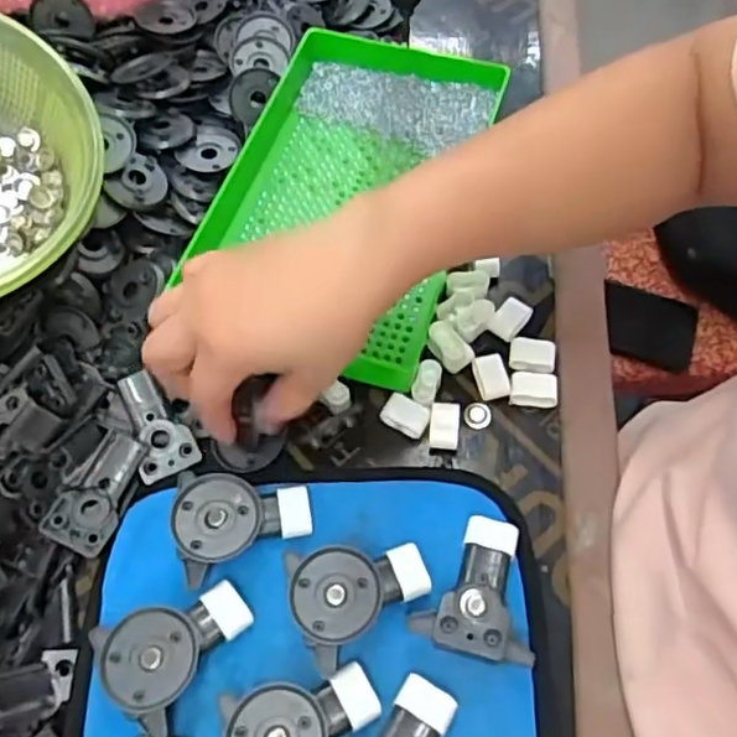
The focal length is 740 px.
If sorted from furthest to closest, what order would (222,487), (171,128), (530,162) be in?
1. (171,128)
2. (222,487)
3. (530,162)

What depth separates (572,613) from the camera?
0.361 m

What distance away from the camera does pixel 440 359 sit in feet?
1.380

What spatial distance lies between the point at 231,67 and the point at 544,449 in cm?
34.5

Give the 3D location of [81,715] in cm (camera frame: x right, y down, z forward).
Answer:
(-12.7, 15.3, 34.5)

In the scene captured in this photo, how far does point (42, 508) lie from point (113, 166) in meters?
0.210

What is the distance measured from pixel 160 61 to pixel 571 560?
419 millimetres

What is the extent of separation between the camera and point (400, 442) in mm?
411

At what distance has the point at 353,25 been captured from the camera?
562mm

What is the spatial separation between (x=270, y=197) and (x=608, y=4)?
1458 mm

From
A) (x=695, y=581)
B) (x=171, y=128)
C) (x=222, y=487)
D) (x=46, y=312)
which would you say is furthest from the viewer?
(x=171, y=128)

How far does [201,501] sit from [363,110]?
0.288 metres

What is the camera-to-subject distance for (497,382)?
0.417 m

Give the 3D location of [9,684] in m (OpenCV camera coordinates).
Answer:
(-0.156, 0.137, 0.340)

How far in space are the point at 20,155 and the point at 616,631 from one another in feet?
1.353

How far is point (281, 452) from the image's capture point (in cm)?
40.9

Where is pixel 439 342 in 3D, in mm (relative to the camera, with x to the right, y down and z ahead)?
(40, -15, 418)

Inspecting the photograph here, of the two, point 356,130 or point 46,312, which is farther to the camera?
point 356,130

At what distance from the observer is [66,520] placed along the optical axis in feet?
1.279

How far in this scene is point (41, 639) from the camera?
36.3 centimetres

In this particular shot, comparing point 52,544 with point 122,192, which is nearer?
point 52,544

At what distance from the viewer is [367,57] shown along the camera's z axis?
1.678 ft

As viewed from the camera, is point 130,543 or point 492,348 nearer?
point 130,543
